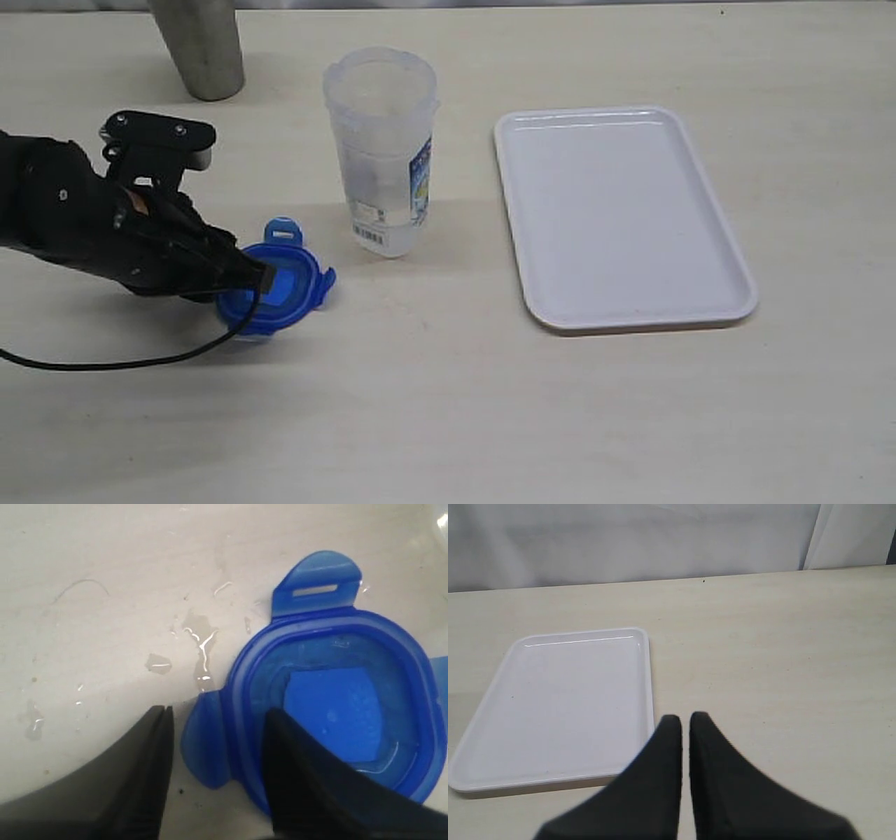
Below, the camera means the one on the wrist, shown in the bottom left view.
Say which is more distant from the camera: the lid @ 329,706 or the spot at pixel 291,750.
The lid @ 329,706
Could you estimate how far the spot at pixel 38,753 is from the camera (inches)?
5.2 inches
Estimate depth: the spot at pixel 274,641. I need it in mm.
136 millimetres
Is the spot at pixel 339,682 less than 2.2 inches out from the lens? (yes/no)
No
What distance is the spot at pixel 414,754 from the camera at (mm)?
134 millimetres
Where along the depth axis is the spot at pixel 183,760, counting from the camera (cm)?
13.2 centimetres
